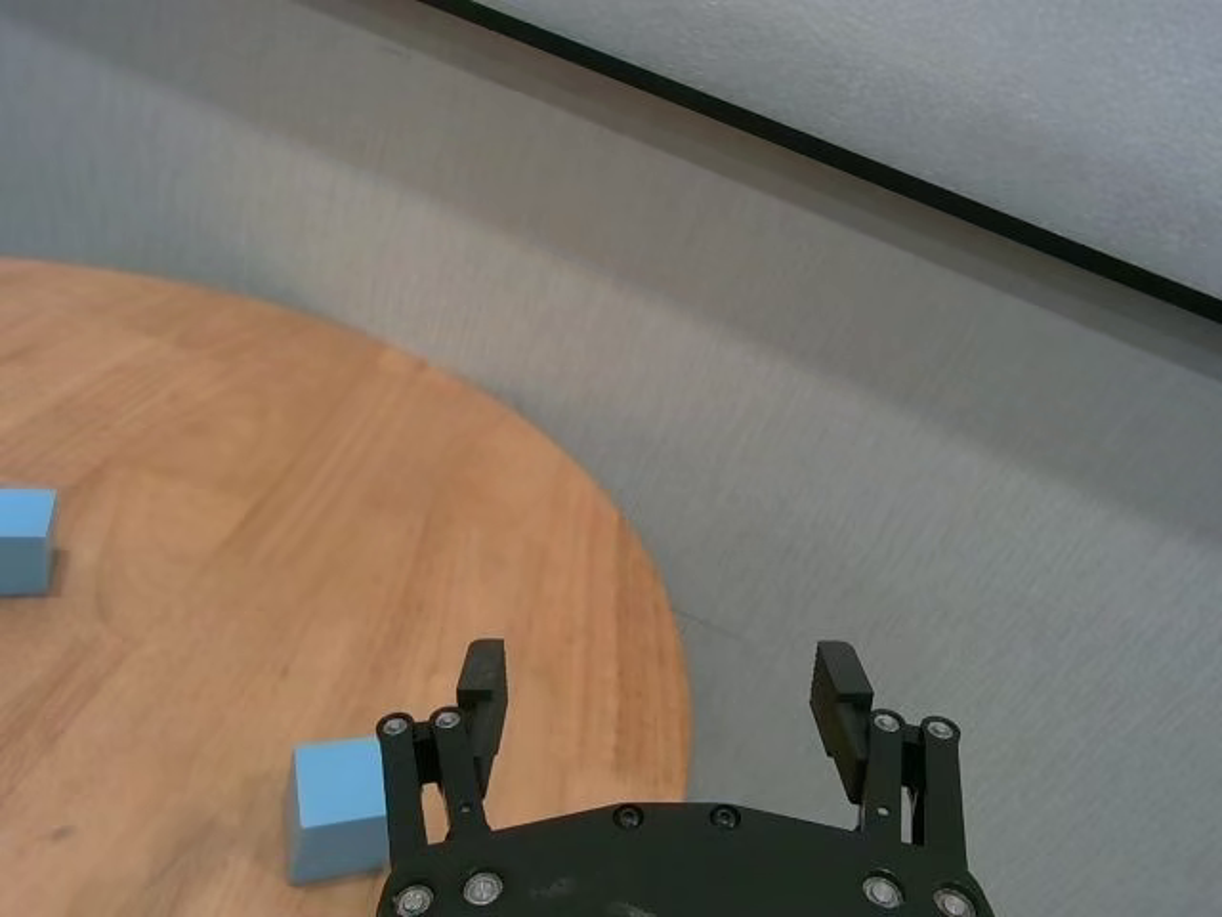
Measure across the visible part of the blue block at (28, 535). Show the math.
Real span: about 4.1 cm
Endpoints: (28, 490), (28, 595)
Span in the image = 595 - 490 = 105 px
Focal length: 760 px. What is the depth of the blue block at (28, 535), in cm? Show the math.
Distance from the camera = focal length * real span / span in the image = 760 * 4.1 / 105 = 29.7 cm
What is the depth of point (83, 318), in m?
0.479
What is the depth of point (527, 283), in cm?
54.9
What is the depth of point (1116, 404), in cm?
47.5
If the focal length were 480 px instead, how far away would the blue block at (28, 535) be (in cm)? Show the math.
Distance from the camera = focal length * real span / span in the image = 480 * 4.1 / 105 = 18.7 cm
